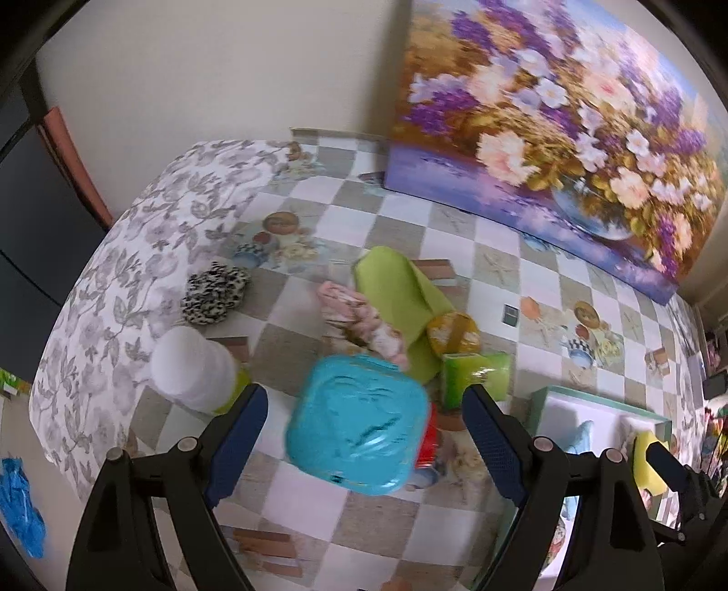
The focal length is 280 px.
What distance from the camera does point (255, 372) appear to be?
25.5 cm

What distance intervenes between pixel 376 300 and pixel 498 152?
0.249m

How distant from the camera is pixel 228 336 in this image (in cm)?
27.1

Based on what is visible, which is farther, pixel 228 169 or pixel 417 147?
pixel 228 169

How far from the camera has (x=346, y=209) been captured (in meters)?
0.355

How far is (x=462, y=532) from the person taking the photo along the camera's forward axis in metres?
0.187

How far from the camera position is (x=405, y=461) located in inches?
5.89

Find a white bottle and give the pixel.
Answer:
(190,368)

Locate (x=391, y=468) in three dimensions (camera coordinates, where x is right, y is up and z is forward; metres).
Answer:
(0.017, -0.093, 0.147)

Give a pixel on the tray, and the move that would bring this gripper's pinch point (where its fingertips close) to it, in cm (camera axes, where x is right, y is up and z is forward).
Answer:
[591, 404], offset (26.0, -7.0, 9.4)

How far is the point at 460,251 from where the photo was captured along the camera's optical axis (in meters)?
0.326

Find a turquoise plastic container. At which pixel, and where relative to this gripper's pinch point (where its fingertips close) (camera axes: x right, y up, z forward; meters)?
(357, 424), offset (-0.003, -0.032, 0.025)

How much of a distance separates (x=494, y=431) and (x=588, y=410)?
0.897ft

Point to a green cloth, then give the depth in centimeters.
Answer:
(395, 287), 29.1 centimeters

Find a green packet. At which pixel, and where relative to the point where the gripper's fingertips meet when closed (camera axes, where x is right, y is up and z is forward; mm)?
(475,374), offset (98, -19, 93)

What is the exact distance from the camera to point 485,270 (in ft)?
1.028

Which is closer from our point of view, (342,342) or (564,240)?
(342,342)

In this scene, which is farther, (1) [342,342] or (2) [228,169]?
(2) [228,169]

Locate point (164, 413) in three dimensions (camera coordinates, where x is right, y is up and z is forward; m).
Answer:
(-0.211, -0.108, 0.228)

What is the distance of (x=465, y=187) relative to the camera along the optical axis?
1.094ft

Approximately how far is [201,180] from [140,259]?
0.181 m

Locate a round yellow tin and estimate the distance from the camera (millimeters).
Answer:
(452, 334), 252 millimeters

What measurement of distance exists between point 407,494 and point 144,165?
39.58 inches
